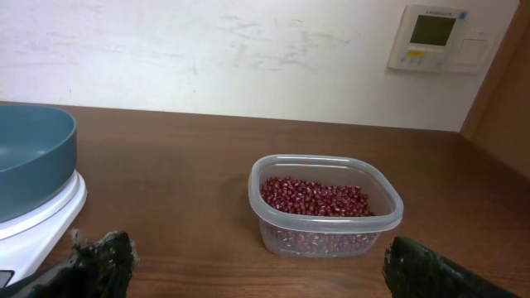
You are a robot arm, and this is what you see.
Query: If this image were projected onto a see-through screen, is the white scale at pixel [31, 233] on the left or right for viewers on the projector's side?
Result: left
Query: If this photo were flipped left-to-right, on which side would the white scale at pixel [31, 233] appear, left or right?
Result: right
